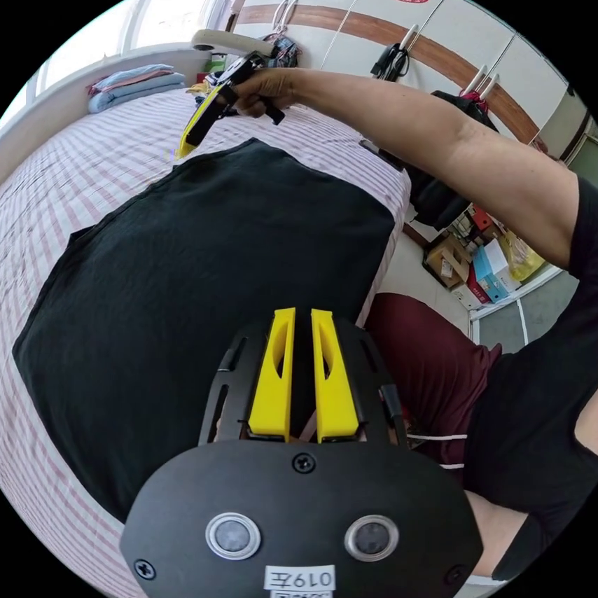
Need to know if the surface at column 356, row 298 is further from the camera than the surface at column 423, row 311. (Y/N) N
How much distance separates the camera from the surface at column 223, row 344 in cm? approximately 25.5 centimetres
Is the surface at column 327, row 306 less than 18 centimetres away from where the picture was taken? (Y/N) N
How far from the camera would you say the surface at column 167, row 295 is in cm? approximately 26.2 centimetres
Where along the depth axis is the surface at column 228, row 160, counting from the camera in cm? approximately 46.7 centimetres
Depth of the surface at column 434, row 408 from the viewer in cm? approximately 39.0 centimetres
